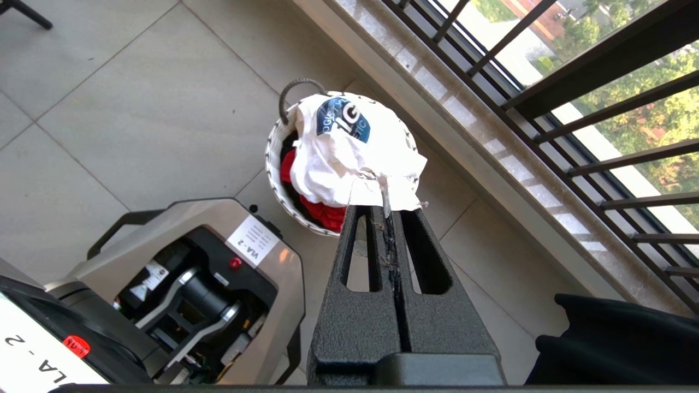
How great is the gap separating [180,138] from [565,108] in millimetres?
1195

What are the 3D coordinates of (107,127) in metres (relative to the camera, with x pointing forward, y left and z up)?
(1.206, 0.836, 0.249)

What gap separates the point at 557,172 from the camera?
991 millimetres

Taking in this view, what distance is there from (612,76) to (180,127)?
1241 mm

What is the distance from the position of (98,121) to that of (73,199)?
27.8cm

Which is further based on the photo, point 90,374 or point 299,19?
point 299,19

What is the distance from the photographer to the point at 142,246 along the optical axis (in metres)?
0.924

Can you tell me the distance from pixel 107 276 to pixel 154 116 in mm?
587

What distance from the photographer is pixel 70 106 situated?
3.944 ft

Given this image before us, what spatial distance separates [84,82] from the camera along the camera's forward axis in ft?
3.984

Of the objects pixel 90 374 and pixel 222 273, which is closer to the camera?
pixel 90 374

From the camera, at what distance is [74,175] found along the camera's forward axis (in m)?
1.184

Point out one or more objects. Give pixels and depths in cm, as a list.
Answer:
- white garment (349, 148): 79.2 cm
- laundry basket (273, 164): 90.7 cm

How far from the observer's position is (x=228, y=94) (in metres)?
1.258

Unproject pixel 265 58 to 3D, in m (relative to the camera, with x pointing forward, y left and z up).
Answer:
(1.281, 0.309, 0.518)

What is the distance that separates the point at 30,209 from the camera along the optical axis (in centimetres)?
116.3

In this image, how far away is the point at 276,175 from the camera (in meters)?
0.915
